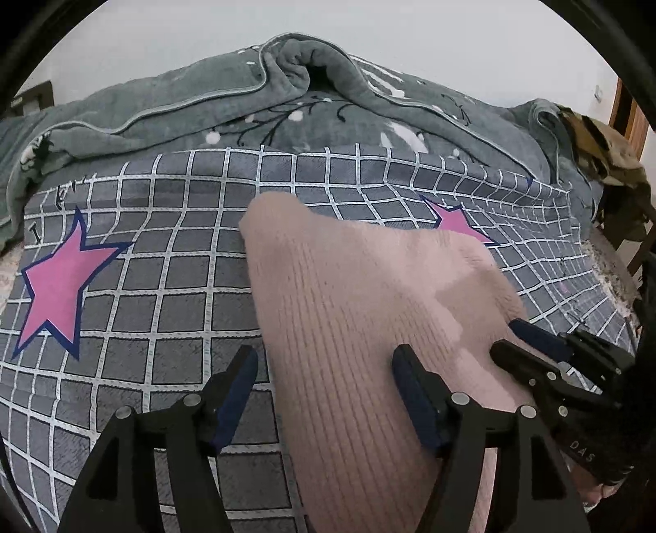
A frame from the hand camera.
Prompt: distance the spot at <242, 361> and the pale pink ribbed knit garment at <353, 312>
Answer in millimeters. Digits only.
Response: 60

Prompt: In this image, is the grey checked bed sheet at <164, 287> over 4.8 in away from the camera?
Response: yes

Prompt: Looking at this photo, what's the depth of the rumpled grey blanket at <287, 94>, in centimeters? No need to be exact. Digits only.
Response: 26

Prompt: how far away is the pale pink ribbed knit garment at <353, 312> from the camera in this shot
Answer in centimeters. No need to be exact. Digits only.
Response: 13

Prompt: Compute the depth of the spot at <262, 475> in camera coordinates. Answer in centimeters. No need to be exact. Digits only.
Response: 10

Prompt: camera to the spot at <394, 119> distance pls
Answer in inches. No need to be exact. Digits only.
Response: 12

